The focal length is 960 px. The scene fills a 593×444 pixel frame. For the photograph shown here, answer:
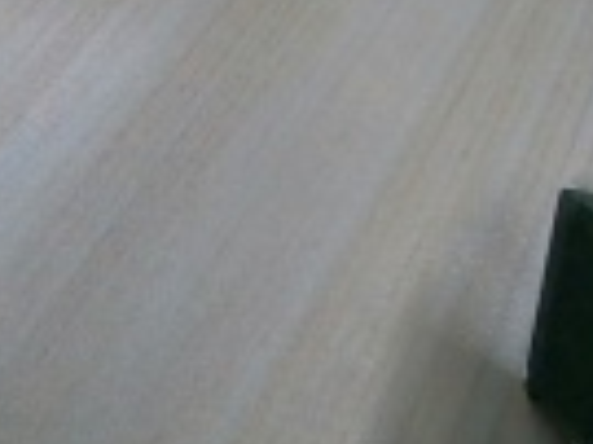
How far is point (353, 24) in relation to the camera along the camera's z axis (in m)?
0.131

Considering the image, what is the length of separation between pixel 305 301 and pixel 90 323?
0.081ft

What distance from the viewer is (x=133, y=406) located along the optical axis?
4.02 inches

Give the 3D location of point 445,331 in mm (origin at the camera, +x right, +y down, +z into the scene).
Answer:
(16, 12, 114)

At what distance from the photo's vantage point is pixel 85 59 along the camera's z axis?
0.395 feet

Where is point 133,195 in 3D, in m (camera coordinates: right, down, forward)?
(-0.020, -0.003, 0.113)

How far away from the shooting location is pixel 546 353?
0.351ft

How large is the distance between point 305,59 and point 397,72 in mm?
12

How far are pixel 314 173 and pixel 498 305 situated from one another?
2.6 cm

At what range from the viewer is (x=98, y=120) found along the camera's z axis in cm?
11.7

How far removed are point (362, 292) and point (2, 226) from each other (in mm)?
42

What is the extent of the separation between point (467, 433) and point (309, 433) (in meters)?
0.017

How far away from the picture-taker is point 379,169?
121 mm

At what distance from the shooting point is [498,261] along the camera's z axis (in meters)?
0.119

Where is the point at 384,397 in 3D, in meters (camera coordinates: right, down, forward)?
(0.009, 0.019, 0.109)

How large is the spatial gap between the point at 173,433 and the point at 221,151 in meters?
0.035

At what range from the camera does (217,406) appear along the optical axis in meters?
0.104

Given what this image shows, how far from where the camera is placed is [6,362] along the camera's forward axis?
0.101 m
